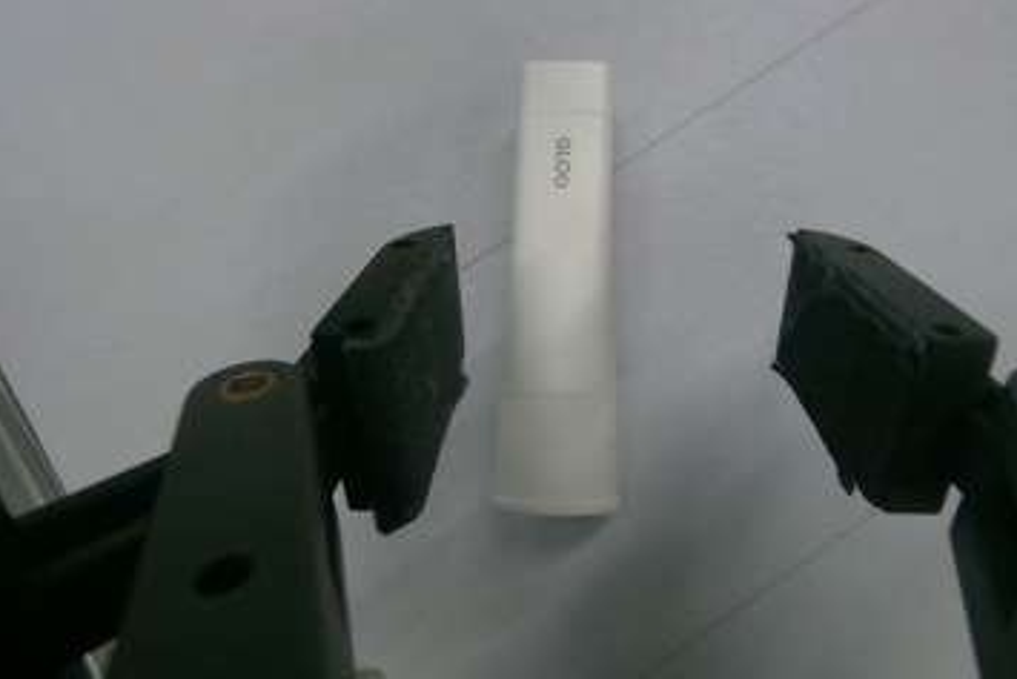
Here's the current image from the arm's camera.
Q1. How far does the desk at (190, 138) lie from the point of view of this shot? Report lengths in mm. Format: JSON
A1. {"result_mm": 147}

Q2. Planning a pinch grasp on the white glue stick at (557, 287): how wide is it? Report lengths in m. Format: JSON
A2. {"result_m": 0.020}

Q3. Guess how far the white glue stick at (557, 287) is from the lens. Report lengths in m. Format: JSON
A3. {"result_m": 0.121}

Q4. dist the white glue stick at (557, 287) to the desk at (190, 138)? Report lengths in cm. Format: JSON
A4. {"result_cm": 10.0}

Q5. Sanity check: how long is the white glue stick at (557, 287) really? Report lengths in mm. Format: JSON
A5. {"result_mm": 89}

